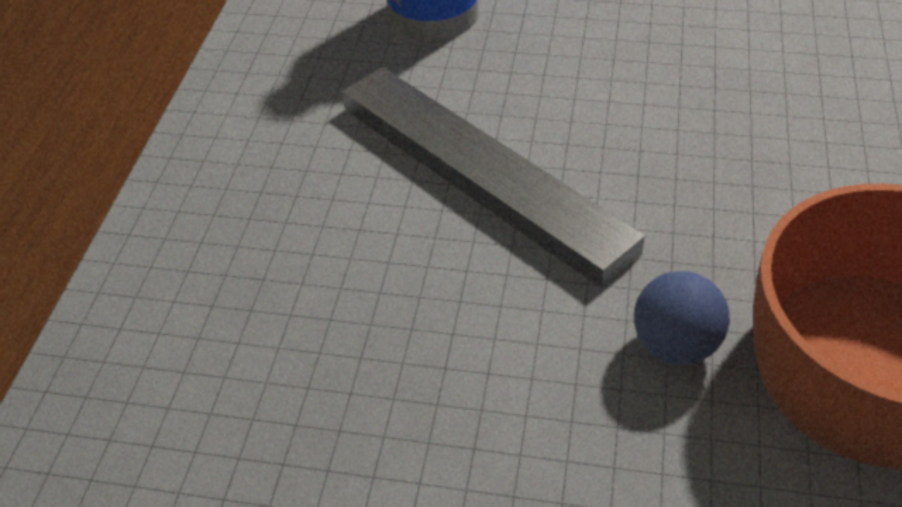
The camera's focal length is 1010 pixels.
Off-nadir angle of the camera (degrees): 42
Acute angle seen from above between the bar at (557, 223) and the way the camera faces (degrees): 41
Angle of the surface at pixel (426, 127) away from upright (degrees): 90
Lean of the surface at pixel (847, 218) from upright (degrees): 3
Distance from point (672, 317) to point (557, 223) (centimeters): 9.5
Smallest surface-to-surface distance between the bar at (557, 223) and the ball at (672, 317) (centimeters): 2.7
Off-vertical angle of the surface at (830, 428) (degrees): 11
